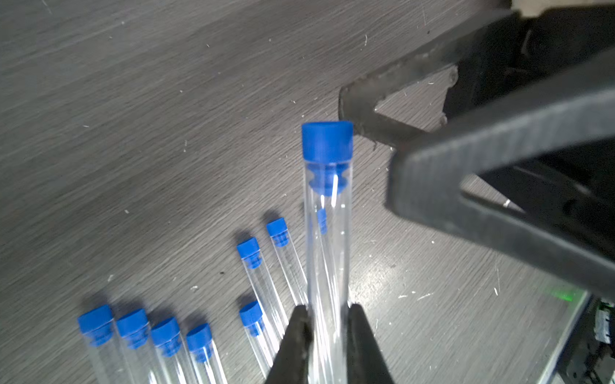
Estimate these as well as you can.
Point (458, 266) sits 0.261 m from the camera.
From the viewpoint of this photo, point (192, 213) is 0.194 m away.
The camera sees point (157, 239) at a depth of 0.187 m.
